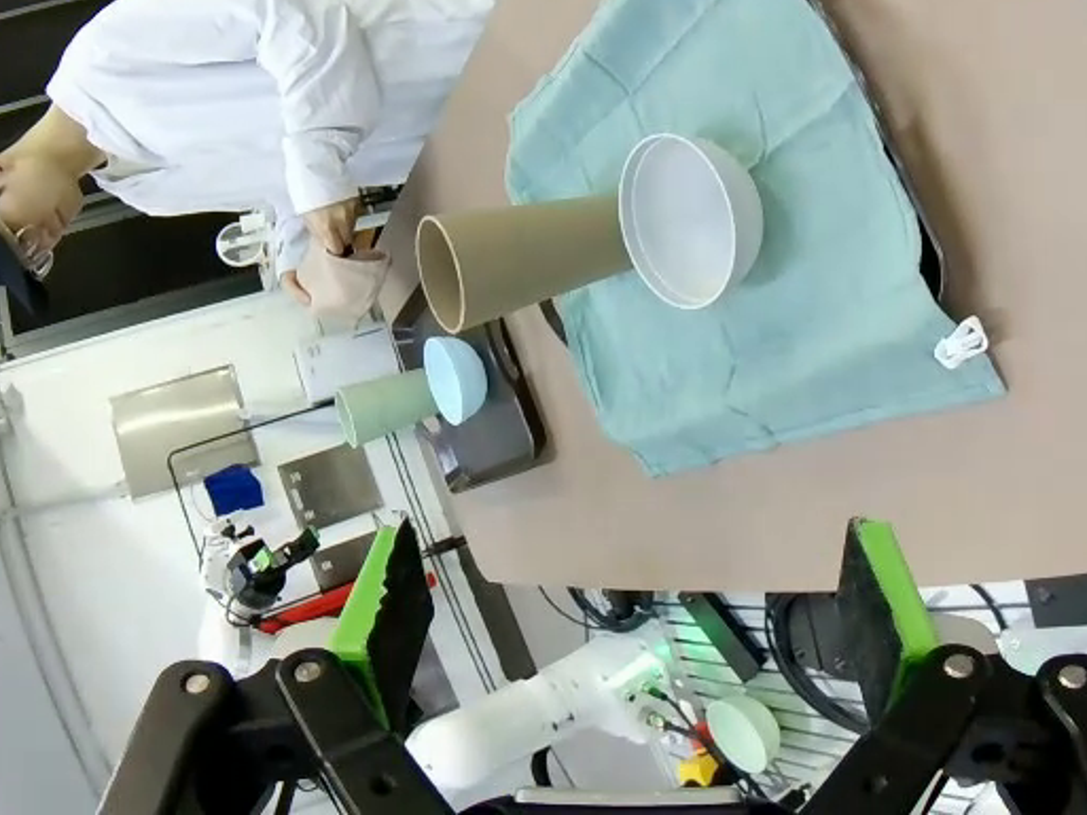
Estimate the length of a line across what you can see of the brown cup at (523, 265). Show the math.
Physical span ≈ 7.3 cm
Opposite edges: (511, 206), (532, 303)
Span in the image = √((532 − 511)² + (303 − 206)²) = 99 px
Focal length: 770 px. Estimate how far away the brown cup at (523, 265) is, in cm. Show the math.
Depth = focal length × physical span / span in the image = 770 × 7.3 / 99 = 56.8 cm
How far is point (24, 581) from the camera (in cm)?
334.8
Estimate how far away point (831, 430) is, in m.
0.506
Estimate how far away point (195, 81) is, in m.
0.846
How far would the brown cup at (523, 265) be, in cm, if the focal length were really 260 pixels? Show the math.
Depth = focal length × physical span / span in the image = 260 × 7.3 / 99 = 19.2 cm
